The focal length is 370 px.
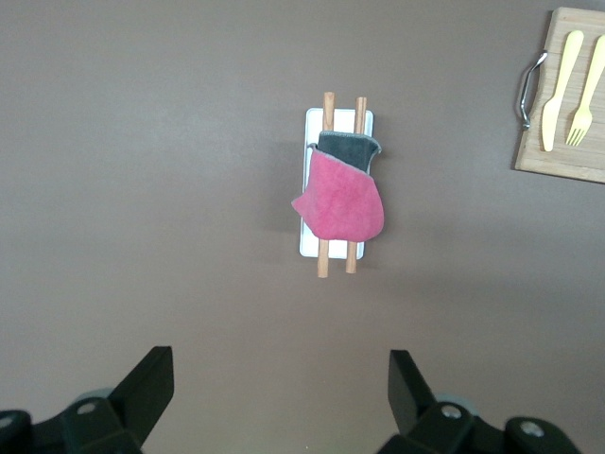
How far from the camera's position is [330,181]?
1.539ft

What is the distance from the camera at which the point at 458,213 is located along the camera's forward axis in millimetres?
598

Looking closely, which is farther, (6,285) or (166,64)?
(6,285)

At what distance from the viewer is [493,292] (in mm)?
613

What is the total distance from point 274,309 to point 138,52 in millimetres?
482

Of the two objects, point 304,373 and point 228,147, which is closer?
point 228,147

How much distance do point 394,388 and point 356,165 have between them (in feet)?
1.26

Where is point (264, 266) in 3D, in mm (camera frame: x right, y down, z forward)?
(-71, 60, 630)

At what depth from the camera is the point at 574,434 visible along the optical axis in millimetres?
640

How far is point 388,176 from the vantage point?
59.7 centimetres

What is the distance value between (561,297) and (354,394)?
0.39 meters

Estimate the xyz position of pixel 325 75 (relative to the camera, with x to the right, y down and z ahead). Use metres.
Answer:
(0.032, -0.247, 0.579)

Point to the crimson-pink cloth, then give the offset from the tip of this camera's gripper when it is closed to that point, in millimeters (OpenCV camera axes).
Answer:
[342, 196], offset (59, -108, 314)

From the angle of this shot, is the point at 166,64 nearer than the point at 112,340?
Yes

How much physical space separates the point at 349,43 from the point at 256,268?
39.2 cm

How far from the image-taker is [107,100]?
60.4 centimetres

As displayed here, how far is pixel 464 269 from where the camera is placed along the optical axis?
61.0cm

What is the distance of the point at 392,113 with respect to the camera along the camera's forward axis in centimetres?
58.2
